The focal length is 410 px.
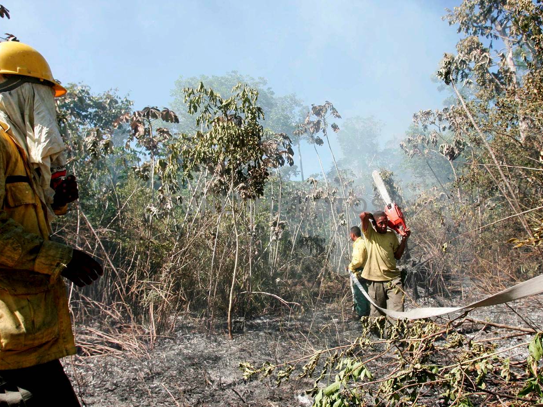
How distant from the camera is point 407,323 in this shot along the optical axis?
2.35 meters

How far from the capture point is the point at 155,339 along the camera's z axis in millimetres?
4237

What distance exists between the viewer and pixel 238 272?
5716mm

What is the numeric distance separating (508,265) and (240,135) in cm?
463

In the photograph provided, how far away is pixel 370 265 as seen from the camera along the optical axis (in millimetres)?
4661

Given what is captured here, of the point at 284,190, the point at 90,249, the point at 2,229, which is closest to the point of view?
the point at 2,229

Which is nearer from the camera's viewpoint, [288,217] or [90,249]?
[90,249]

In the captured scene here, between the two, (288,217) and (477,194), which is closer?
(477,194)

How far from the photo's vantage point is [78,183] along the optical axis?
22.8 feet

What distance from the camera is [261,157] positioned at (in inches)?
187

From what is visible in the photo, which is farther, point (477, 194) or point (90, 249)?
point (477, 194)

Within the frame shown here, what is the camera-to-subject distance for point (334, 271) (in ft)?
26.9

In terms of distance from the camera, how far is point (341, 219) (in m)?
8.84

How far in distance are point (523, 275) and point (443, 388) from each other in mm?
5735

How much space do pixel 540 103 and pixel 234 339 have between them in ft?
12.5

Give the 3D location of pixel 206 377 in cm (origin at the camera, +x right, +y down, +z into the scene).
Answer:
(-51, 137, 326)

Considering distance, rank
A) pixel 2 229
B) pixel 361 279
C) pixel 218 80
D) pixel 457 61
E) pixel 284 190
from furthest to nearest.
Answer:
pixel 218 80
pixel 284 190
pixel 457 61
pixel 361 279
pixel 2 229

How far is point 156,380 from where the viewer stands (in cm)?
329

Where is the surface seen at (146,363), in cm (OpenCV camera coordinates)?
(-110, 140, 366)

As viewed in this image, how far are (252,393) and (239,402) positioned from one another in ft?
0.55

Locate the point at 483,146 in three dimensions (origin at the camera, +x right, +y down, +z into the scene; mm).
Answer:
(4041, -1082, 7786)

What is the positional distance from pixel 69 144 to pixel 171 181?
1468 mm

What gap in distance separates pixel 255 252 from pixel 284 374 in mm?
4159
